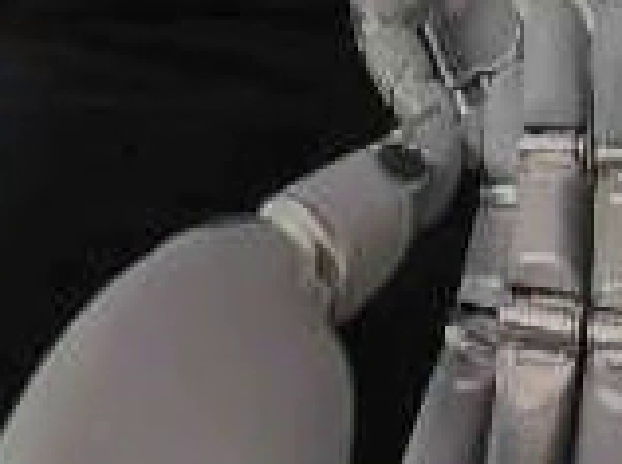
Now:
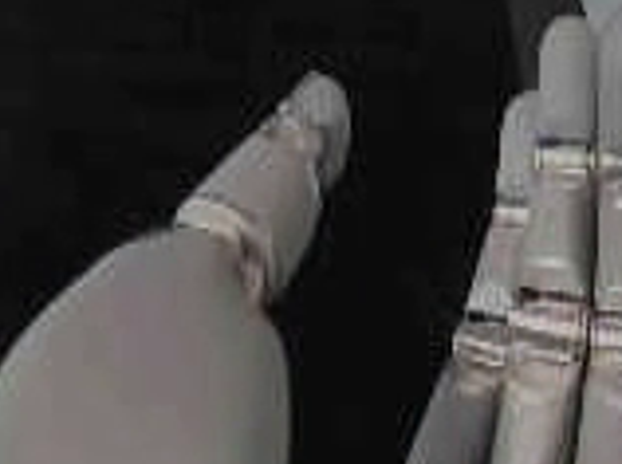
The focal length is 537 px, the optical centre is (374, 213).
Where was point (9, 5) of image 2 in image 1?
[63, 148]
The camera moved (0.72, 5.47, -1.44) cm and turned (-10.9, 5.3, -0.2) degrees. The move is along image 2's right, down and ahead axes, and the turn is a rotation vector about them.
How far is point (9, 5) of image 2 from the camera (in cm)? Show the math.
In image 1: (63, 148)
Lens distortion: too large to triangulate
Depth by eye: about 110.5 cm
